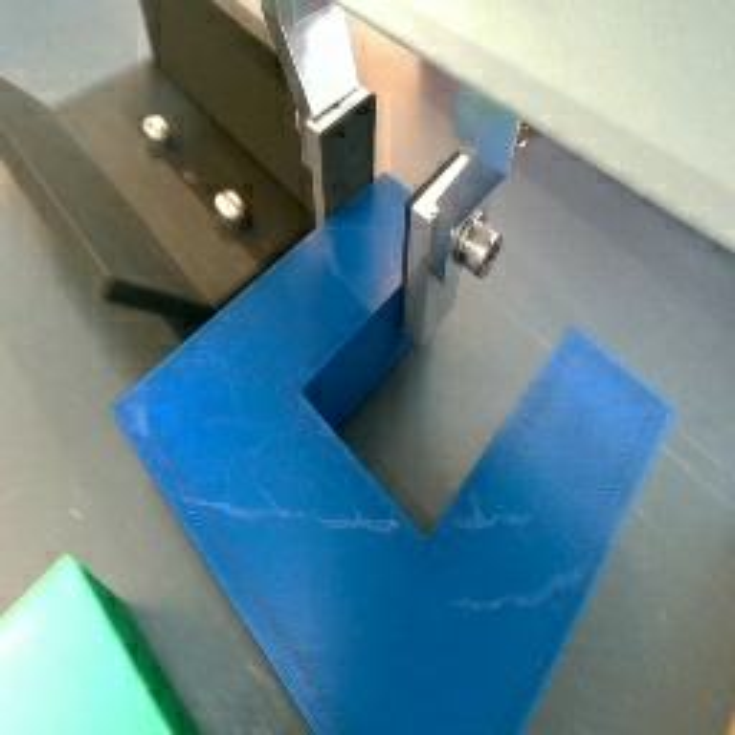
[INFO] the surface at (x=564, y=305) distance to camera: 17 centimetres
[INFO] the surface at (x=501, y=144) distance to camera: 11 centimetres
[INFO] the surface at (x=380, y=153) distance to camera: 21 centimetres
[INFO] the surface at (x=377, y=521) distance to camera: 10 centimetres
